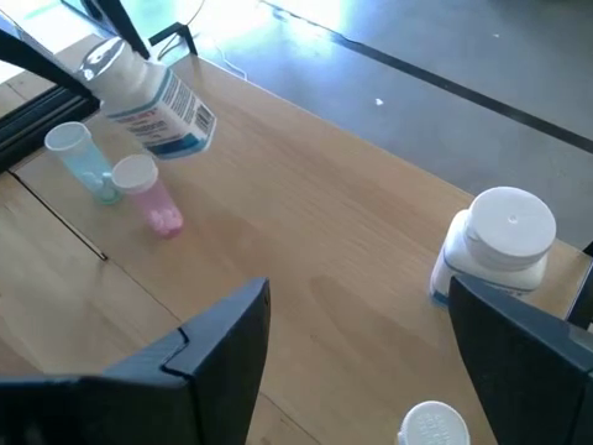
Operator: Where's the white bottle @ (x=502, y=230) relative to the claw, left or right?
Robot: right
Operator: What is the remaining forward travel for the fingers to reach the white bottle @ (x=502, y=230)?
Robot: approx. 73 millimeters
